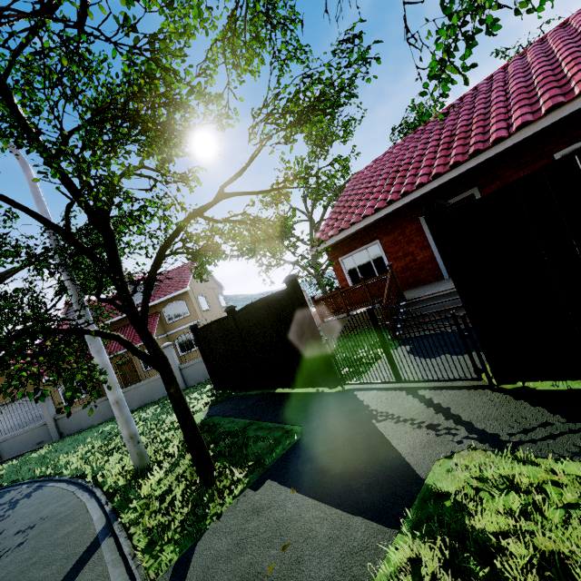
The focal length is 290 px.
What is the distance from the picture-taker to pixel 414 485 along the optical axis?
2949 mm

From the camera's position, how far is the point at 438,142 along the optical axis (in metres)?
10.0

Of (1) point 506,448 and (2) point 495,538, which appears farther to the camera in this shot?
(1) point 506,448

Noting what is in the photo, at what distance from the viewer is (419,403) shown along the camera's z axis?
439 centimetres

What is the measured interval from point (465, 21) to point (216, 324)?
8.64m

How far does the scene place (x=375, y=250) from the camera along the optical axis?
1089cm

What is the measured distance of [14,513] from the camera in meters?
7.25

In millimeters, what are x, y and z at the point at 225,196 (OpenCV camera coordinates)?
(-918, -1329, 4109)

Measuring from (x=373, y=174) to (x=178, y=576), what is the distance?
45.5 ft

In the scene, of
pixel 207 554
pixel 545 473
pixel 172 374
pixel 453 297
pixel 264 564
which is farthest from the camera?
pixel 453 297

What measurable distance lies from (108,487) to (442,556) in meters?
7.02

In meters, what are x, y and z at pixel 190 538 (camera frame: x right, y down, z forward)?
(-1.27, 3.13, 3.67)

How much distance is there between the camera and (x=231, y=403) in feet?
28.9

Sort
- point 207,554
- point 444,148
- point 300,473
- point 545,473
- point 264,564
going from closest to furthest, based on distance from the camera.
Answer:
point 545,473, point 264,564, point 207,554, point 300,473, point 444,148

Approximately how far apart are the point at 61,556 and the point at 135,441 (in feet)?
6.44

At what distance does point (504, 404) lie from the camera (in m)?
3.58

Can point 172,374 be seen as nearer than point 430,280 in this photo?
Yes

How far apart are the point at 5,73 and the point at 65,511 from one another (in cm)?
835

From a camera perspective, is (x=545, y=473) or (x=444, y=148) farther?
(x=444, y=148)

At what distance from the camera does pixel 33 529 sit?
586 centimetres

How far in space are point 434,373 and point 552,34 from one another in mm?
11891

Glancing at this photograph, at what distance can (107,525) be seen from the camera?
4.90 meters

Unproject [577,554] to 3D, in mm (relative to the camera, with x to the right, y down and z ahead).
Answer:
(1797, 1649, 1816)
